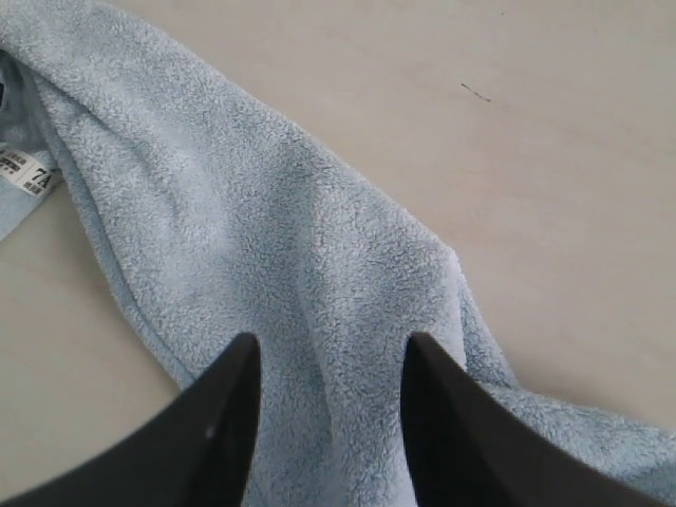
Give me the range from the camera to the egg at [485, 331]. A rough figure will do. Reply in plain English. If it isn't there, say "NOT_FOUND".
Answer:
NOT_FOUND
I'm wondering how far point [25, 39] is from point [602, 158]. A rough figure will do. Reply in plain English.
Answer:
The distance of point [602, 158] from point [25, 39] is about 0.35 metres.
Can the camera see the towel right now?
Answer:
yes
